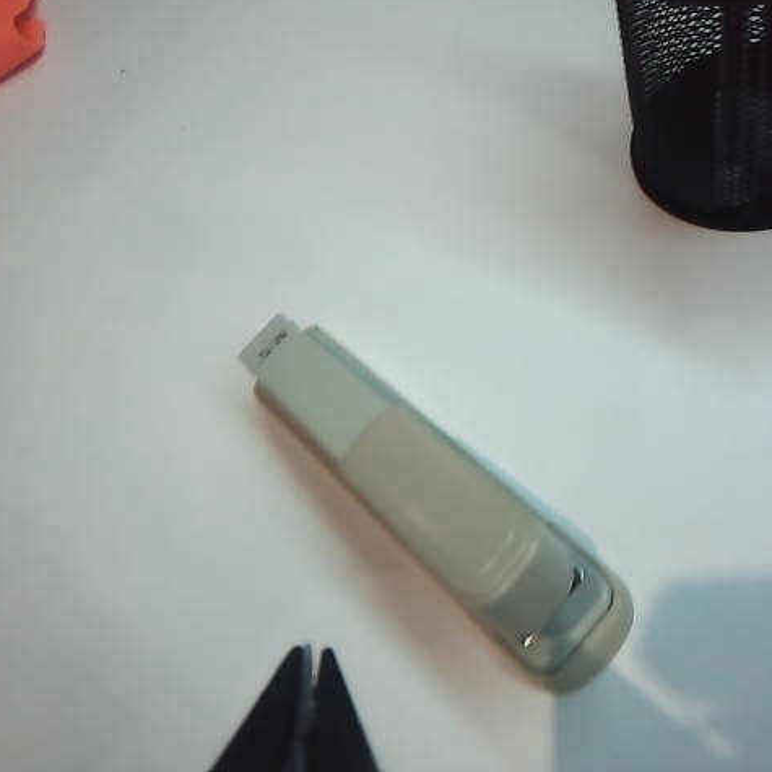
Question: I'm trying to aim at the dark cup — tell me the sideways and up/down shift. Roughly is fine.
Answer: 11cm right and 4cm up to line up with the dark cup.

